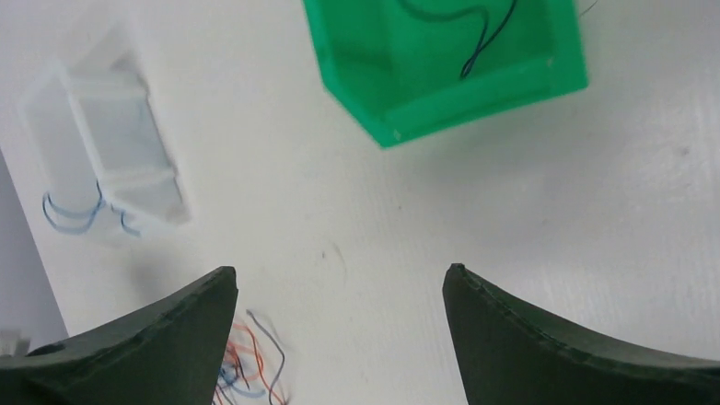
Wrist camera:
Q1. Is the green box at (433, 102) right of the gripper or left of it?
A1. right

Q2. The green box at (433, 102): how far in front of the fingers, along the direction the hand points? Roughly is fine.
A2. 11 cm

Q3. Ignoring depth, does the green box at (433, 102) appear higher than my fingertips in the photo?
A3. yes

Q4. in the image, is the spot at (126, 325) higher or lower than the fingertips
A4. lower

